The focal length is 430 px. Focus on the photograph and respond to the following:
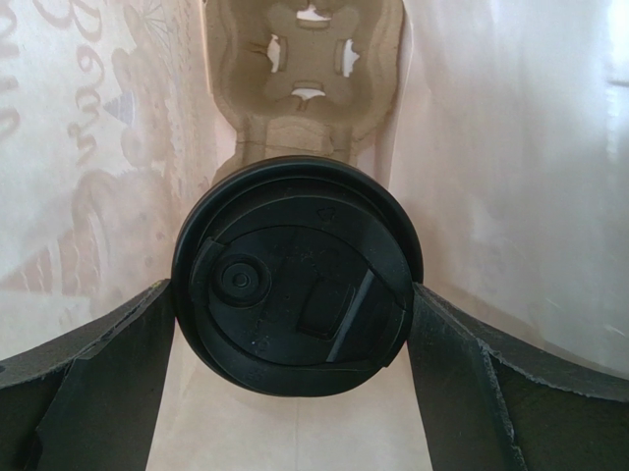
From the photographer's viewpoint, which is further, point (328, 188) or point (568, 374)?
point (328, 188)

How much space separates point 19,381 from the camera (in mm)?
62

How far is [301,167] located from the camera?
0.13 m

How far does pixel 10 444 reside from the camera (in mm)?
59

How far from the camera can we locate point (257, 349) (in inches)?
5.18

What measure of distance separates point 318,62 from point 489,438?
0.17m

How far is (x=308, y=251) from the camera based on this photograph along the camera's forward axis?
0.13 meters

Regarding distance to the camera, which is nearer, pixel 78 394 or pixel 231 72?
pixel 78 394

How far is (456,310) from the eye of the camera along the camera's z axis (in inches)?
4.63

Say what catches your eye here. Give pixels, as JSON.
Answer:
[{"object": "paper bag", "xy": [558, 196]}]

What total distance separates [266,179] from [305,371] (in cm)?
6.2

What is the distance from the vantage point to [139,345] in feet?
0.35

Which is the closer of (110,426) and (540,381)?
(540,381)

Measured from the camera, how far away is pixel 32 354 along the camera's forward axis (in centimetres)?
8.0

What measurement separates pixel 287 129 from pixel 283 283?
9.8cm

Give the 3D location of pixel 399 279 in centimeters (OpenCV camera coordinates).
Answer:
(2.6, 1.3, 13.1)

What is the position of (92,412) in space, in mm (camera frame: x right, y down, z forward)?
(-45, 36, 82)

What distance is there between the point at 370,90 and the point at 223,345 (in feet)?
0.45
